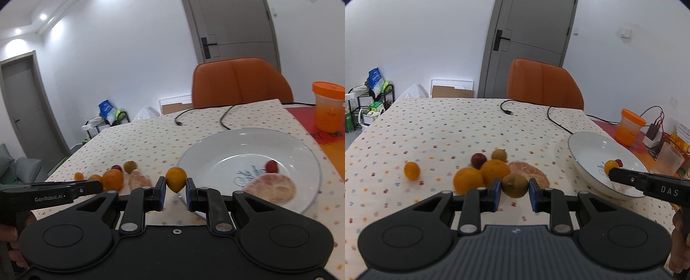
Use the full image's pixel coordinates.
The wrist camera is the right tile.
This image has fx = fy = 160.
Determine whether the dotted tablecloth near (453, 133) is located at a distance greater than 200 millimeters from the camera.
Yes.
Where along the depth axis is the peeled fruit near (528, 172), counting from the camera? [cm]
Around 23.4 centimeters.
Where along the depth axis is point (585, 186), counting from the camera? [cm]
About 25.3 centimeters from the camera.
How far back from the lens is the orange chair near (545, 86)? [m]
It's about 0.737 meters away.
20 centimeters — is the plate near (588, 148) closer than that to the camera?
No.
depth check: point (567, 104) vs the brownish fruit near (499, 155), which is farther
Point (567, 104) lies farther out.
